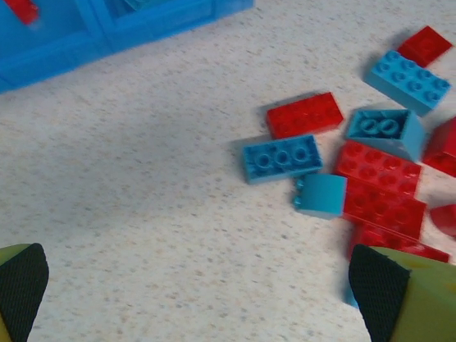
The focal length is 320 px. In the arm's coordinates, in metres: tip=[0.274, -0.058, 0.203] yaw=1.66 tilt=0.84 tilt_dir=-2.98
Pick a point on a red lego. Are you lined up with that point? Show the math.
Red lego: pixel (316, 114)
Spot straight below the gripper: (216, 266)
Offset right in the image ≈ 0.093 m
Offset up in the image ≈ 0.129 m
Image right, in the arm's axes = (cos(yaw), sin(yaw)) = (cos(1.66), sin(1.66)) = (-0.089, 0.996)
Image up, in the arm's axes = (-sin(yaw), cos(yaw)) = (-0.996, -0.089)
Move = offset right × image right + offset up × image up = 0.093 × (-0.089, 0.996) + 0.129 × (-0.996, -0.089) = (-0.137, 0.081) m
Target = tip + move = (0.274, -0.058) + (-0.137, 0.081) = (0.137, 0.023) m
Length of the move = √((-0.137)² + 0.081²) = 0.159 m
Lined up (within 0.02 m)? 0.159 ≥ 0.02, so no
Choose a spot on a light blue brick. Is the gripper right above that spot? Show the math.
Light blue brick: pixel (411, 85)
Spot straight below the gripper: (216, 266)
Offset right in the image ≈ 0.178 m
Offset up in the image ≈ 0.154 m
Image right, in the arm's axes = (cos(yaw), sin(yaw)) = (cos(1.66), sin(1.66)) = (-0.089, 0.996)
Image up, in the arm's axes = (-sin(yaw), cos(yaw)) = (-0.996, -0.089)
Move = offset right × image right + offset up × image up = 0.178 × (-0.089, 0.996) + 0.154 × (-0.996, -0.089) = (-0.169, 0.164) m
Target = tip + move = (0.274, -0.058) + (-0.169, 0.164) = (0.105, 0.106) m
Length of the move = √((-0.169)² + 0.164²) = 0.235 m
Lined up (within 0.02 m)? 0.235 ≥ 0.02, so no
